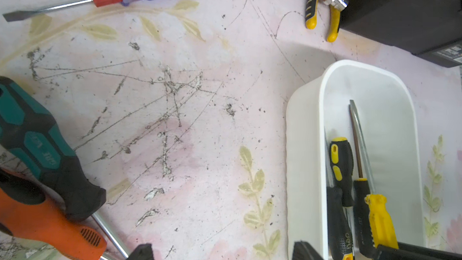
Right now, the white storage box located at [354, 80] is 10.4 in from the gripper tips.
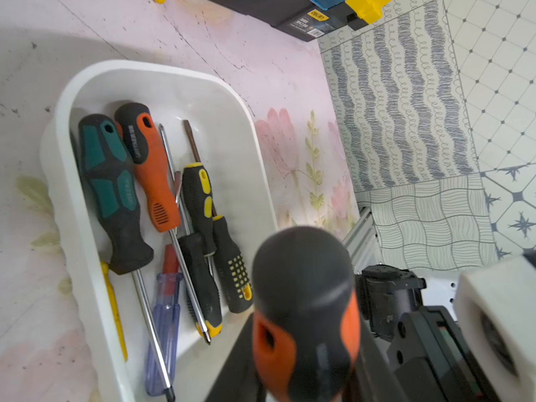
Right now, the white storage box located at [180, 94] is 9.1 in from the gripper tips.
